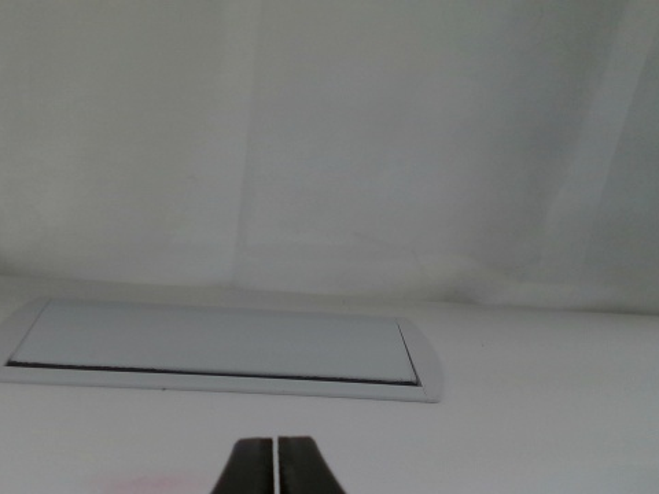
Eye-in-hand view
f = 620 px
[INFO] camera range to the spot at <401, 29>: 48.1 centimetres
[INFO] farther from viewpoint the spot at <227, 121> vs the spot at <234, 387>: the spot at <227, 121>
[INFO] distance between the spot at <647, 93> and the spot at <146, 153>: 41.4 centimetres
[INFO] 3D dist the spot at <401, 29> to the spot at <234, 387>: 29.6 centimetres
